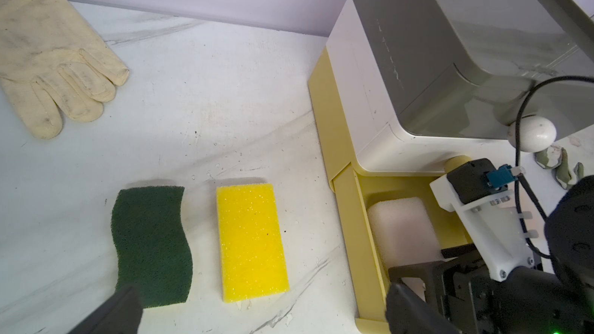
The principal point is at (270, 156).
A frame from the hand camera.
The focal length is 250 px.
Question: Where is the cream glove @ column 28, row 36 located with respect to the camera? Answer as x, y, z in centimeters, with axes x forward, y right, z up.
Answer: [34.4, -32.3, 15.1]

